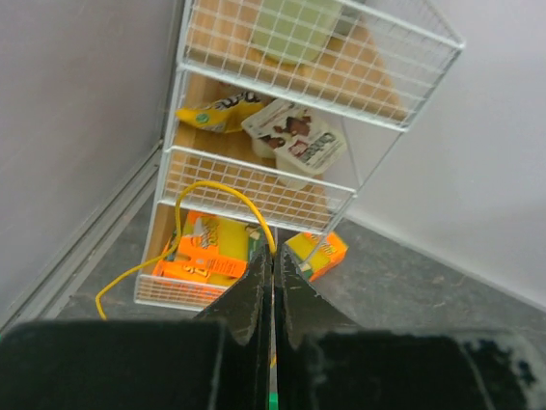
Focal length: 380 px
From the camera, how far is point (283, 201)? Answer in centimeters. around 43.5 centimeters
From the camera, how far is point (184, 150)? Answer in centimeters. around 33.7 centimeters
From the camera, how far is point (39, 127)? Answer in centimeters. around 43.0 centimeters
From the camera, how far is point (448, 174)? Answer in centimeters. around 73.0 centimeters
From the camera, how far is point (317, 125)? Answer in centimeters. around 48.1 centimeters
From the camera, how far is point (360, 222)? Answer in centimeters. around 83.4 centimeters
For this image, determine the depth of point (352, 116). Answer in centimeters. around 31.0 centimeters
